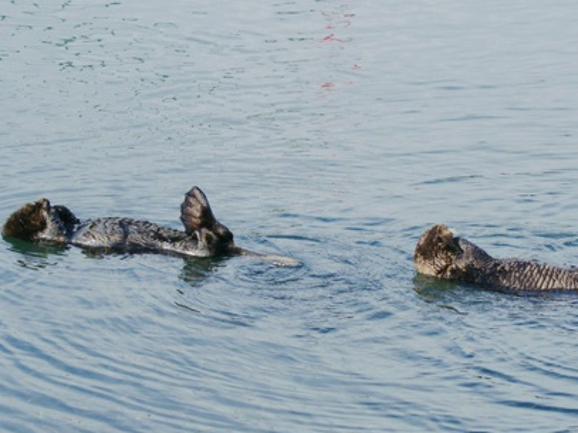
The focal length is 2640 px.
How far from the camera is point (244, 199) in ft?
64.5

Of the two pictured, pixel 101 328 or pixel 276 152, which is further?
pixel 276 152

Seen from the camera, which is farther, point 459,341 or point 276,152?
point 276,152

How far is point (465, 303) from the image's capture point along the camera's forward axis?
50.3 ft

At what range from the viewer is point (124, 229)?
56.5ft

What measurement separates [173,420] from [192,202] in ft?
14.6

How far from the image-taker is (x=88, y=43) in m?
29.8

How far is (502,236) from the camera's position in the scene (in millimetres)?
17709

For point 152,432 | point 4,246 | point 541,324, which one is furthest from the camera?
point 4,246

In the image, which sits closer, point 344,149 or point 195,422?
point 195,422

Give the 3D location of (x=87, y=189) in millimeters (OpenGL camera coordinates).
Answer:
(-1544, 207, -20286)

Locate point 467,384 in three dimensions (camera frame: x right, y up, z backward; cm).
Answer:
(88, -83, -1303)

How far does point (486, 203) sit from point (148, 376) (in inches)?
240

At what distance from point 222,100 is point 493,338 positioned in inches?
453

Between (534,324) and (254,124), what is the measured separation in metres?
9.52

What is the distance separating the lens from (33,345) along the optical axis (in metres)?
14.2

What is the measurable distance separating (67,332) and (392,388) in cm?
234

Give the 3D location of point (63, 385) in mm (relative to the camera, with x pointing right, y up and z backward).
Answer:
(-1124, -841, -13187)

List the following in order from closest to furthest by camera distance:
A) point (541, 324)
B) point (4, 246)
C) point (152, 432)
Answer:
point (152, 432), point (541, 324), point (4, 246)

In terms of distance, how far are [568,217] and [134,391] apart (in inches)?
233

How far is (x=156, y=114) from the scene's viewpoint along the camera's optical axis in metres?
24.5

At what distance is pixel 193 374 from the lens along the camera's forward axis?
13.4 metres

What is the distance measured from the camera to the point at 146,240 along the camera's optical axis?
56.4ft
